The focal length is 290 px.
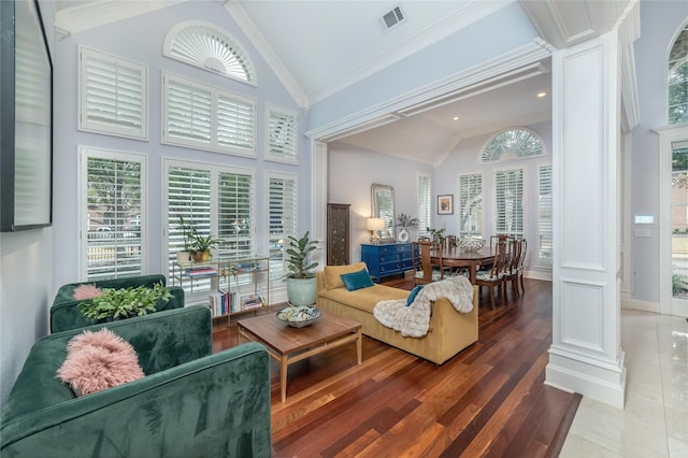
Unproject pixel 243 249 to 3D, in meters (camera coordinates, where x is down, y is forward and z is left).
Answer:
(0.32, 4.41, 1.52)

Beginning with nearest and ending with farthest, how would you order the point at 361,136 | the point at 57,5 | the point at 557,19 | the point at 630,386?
the point at 557,19
the point at 630,386
the point at 57,5
the point at 361,136

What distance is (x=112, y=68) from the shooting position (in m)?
3.36

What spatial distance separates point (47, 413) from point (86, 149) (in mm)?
3417

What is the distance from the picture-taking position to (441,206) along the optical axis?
26.5ft

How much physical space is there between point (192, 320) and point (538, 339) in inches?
137

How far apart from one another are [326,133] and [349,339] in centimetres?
333

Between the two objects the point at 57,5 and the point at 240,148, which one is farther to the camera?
the point at 240,148

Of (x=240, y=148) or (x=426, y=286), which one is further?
(x=240, y=148)

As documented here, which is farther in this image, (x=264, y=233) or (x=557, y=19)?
(x=264, y=233)

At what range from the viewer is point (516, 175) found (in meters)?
6.74

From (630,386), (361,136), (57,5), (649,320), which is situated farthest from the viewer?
(361,136)

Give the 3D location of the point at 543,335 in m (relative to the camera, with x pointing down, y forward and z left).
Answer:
(1.22, 3.32, -2.27)

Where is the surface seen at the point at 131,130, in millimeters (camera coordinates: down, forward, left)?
(-1172, 3467, 2530)

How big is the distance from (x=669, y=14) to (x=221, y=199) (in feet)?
22.3

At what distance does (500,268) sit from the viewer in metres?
4.61

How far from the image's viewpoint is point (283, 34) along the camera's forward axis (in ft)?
14.2

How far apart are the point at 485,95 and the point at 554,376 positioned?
468cm

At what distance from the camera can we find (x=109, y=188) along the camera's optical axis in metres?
3.34

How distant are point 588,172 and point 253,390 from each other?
2.73 metres

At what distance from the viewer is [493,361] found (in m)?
2.76

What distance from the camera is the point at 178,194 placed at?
12.5 ft

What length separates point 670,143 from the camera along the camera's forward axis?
401 cm
